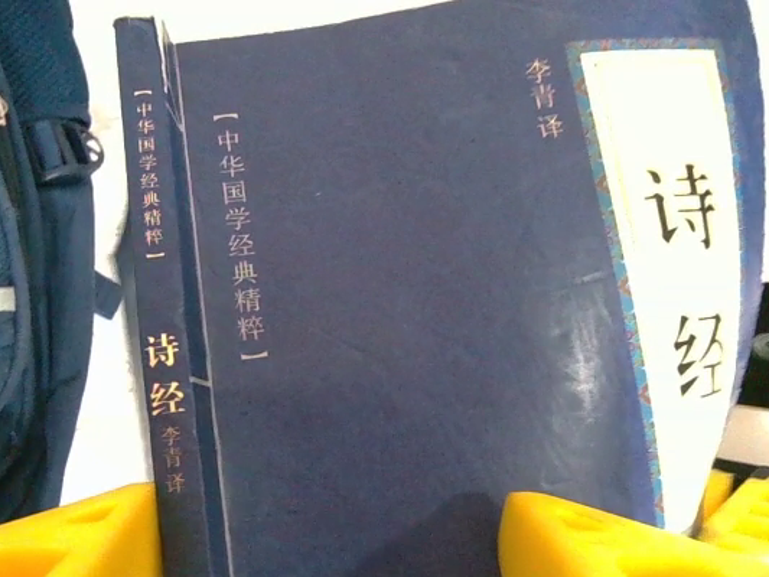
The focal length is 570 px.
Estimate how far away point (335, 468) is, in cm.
9.9
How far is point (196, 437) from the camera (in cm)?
9.2
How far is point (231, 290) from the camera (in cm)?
10.7
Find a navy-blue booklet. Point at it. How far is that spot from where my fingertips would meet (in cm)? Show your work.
Where the fingertips would meet: at (338, 519), depth ≈ 9.5 cm
Navy-blue booklet: at (468, 230), depth ≈ 10.9 cm
Ahead = object depth - fingertip depth = 10.9 - 9.5 = 1.4 cm
Right of the fingertips ≈ 2.5 cm
Down from the fingertips ≈ -5.2 cm
Straight-line distance = √(ahead² + right² + down²) = √(1.4² + 2.5² + (-5.2)²) = 5.9 cm
